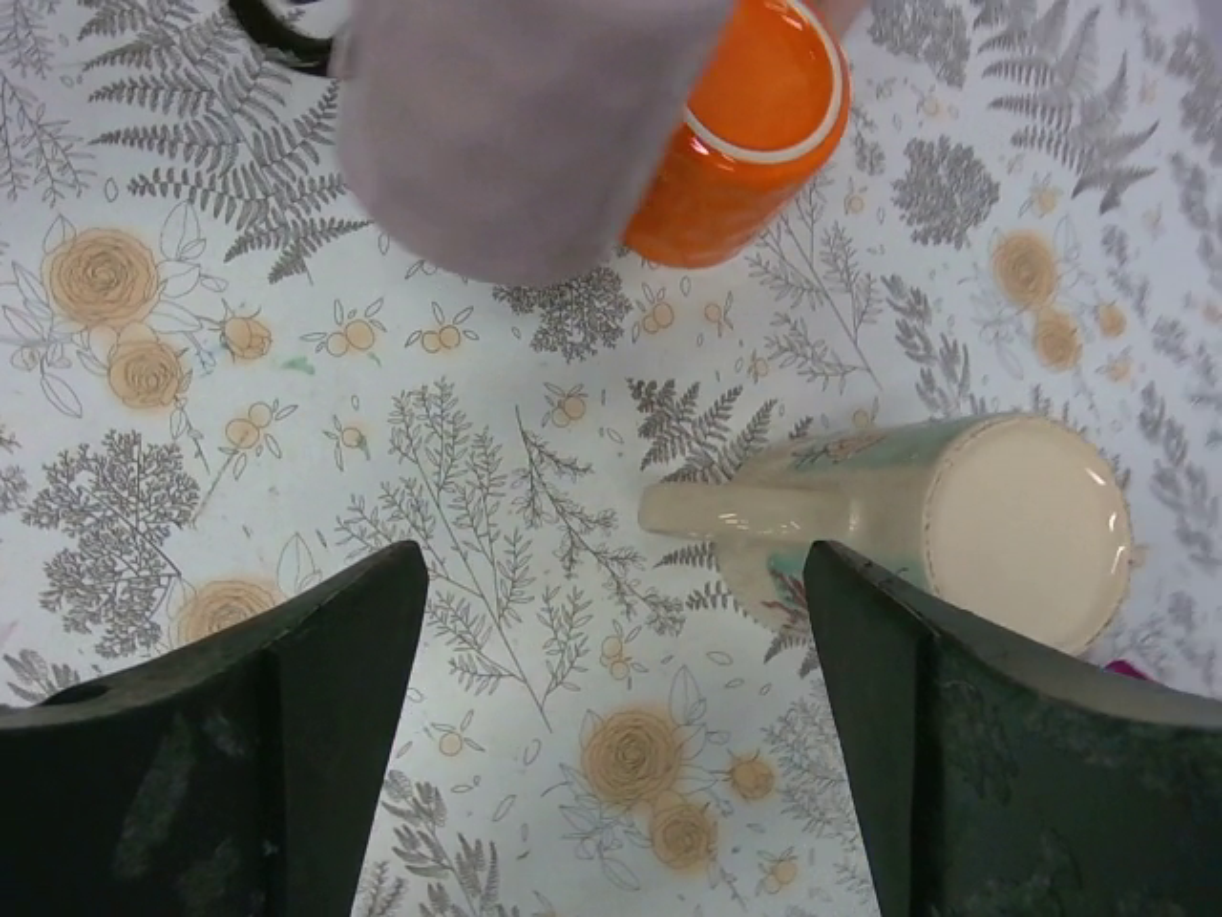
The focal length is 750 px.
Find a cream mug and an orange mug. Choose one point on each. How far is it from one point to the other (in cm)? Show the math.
Cream mug: at (999, 514), depth: about 21.3 cm
Orange mug: at (766, 115), depth: about 26.7 cm
Offset in the image plane: about 15.1 cm
Depth offset = 26.7 - 21.3 = 5.4 cm
Total distance = sqrt(offset in the image plane^2 + depth offset^2) = sqrt(15.1^2 + 5.4^2) = 16.0 cm
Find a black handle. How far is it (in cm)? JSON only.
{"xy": [264, 33], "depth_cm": 19.8}
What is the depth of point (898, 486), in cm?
22.0
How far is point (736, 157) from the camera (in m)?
0.26
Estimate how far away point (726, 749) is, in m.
0.33
